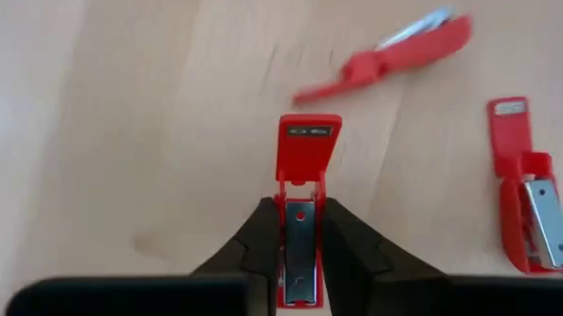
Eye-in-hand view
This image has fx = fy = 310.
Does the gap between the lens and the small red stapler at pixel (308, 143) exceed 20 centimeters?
no
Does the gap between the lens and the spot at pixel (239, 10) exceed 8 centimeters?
yes
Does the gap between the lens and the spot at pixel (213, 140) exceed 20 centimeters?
no
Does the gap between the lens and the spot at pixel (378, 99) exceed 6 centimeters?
yes
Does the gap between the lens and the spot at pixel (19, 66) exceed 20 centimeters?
no
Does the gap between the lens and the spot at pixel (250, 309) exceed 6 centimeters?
no
